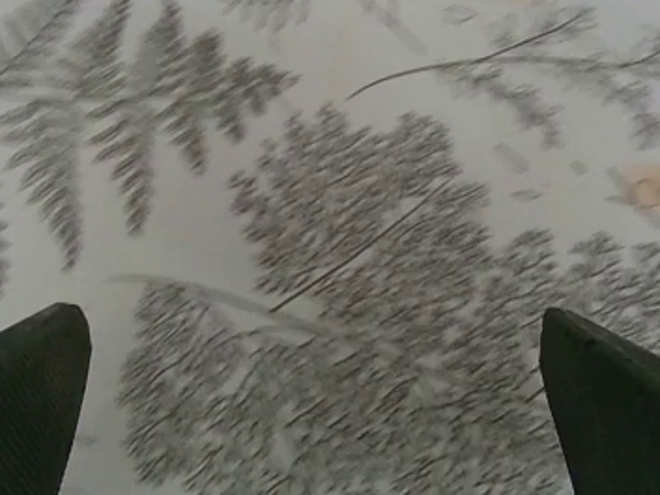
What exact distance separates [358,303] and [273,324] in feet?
0.066

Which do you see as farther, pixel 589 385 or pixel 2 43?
pixel 2 43

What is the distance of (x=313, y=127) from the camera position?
17.9cm

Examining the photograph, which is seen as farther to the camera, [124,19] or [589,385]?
[124,19]

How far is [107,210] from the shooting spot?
0.577ft

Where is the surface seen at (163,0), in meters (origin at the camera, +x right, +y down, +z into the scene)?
(-0.043, -0.063, 0.184)

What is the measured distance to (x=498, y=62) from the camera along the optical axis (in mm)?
182

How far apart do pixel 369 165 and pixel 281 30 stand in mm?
41

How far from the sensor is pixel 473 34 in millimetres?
183

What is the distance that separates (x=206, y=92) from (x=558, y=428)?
111 mm

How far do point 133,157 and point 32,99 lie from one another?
31mm

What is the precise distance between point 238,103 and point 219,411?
0.244ft

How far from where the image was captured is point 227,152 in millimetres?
178

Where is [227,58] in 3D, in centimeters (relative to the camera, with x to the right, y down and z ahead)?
(-2.6, -4.8, 18.2)

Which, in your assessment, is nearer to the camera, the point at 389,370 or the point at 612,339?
the point at 612,339

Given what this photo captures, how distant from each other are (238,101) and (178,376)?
0.223 ft

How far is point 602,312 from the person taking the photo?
17.2 cm

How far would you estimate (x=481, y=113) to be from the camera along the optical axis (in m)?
0.180

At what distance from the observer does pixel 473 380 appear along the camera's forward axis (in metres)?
0.169

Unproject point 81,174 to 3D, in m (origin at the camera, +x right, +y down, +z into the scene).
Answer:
(-0.061, -0.018, 0.177)

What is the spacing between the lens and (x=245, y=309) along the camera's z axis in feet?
0.564
